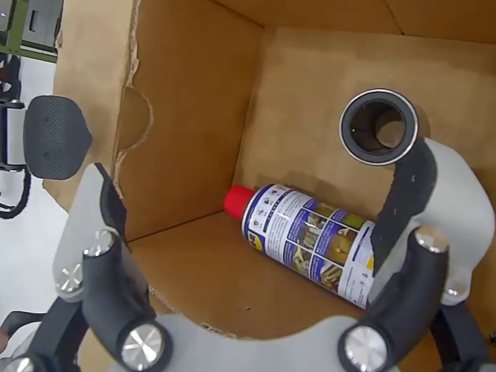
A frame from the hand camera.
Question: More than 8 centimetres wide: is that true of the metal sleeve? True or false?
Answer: false

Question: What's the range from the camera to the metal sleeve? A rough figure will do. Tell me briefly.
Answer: The z-distance from the camera to the metal sleeve is 24 centimetres.

